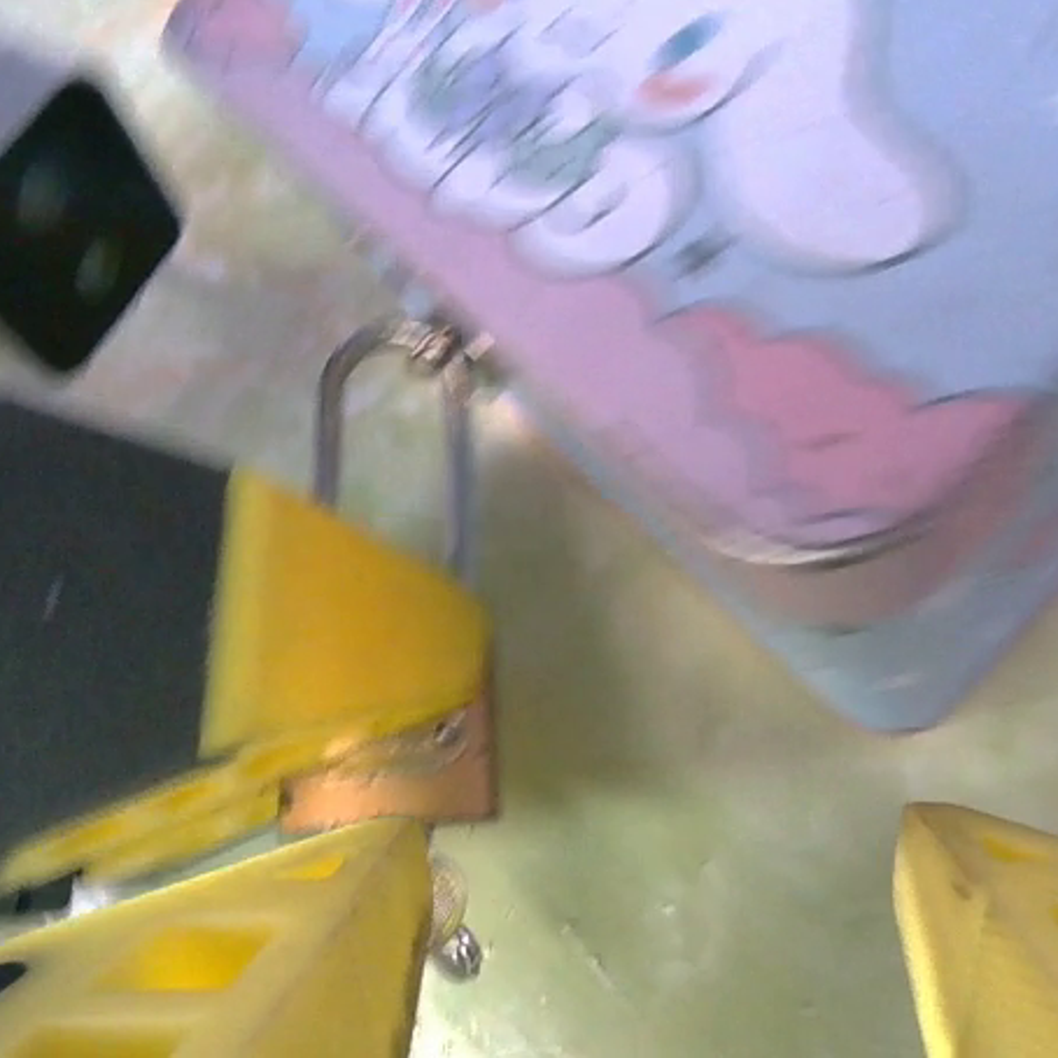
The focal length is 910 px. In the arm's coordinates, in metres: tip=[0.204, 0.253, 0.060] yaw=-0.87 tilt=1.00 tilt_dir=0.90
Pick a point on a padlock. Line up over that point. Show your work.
Padlock: pixel (390, 763)
Going straight down, the gripper lands at: (766, 911)
Gap right in the image ~ -0.043 m
Gap up in the image ~ 0.018 m
Image right, in the arm's axes = (cos(yaw), sin(yaw)) = (cos(-0.87), sin(-0.87)) = (0.645, -0.764)
Image up, in the arm's axes = (-sin(yaw), cos(yaw)) = (0.764, 0.645)
Move = gap right * image right + gap up * image up = -0.043 * (0.645, -0.764) + 0.018 * (0.764, 0.645) = (-0.014, 0.044) m
Target = tip + move = (0.204, 0.253) + (-0.014, 0.044) = (0.190, 0.297) m
Distance to move = sqrt((-0.014)**2 + 0.044**2) = 0.046 m
Lined up before moving (within 0.02 m)? 0.046 >= 0.02, so no
